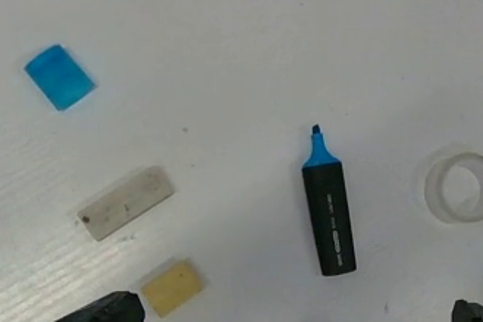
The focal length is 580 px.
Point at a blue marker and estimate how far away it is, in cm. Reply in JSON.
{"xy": [329, 203], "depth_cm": 37.8}
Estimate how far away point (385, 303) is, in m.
0.40
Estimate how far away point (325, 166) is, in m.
0.38
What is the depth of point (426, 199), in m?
0.41
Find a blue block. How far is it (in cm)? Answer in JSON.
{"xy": [60, 77], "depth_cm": 34.4}
